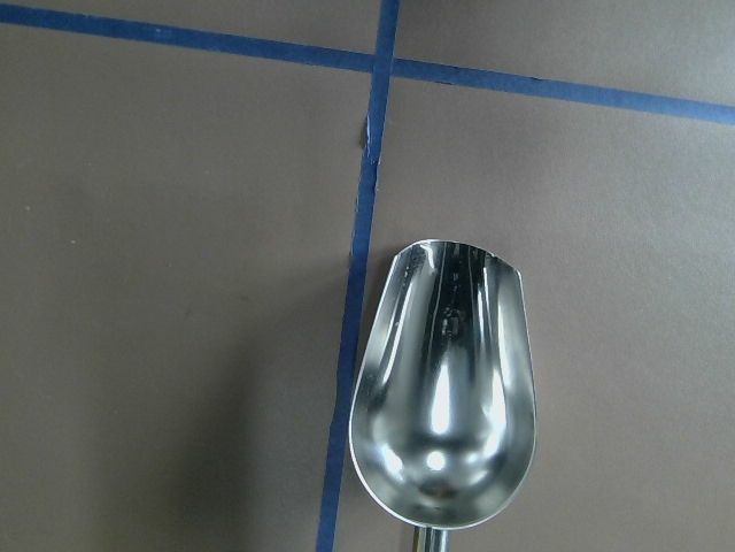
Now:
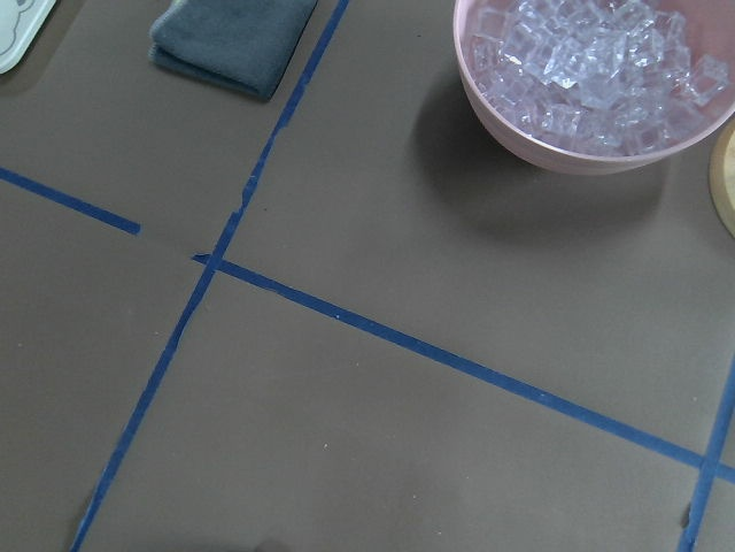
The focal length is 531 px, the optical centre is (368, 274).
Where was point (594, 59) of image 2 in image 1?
out of view
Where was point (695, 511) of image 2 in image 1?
[373, 124]
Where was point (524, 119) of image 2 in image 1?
out of view
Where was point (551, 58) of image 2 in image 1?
out of view
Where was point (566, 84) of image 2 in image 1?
out of view
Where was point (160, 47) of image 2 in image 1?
out of view
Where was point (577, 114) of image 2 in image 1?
out of view
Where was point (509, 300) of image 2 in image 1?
out of view
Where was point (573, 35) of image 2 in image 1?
out of view
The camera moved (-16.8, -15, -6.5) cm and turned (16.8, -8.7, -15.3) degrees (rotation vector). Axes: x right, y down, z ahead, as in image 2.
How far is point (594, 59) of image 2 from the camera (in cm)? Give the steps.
In image 1: out of view, so can't triangulate
Depth ≈ 38.1 cm
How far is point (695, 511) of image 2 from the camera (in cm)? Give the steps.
In image 1: (373, 124)
Lens distortion: small
Corrected for the turn = (373, 124) rotated by (-16.8, 8.7, 15.3) degrees = (471, 298)
Parallax in x = 471 - 695 = -224 px
Pixels from centre = 471 - 368 = 103 px
Depth = (focal length · move right - pixels from centre · move ahead) / parallax = (531 · (-16.8) - 103 · (-6.5)) / (-224) = (-8920.8 - (-669.5)) / (-224) = -8251.3 / (-224) = 36.8 cm
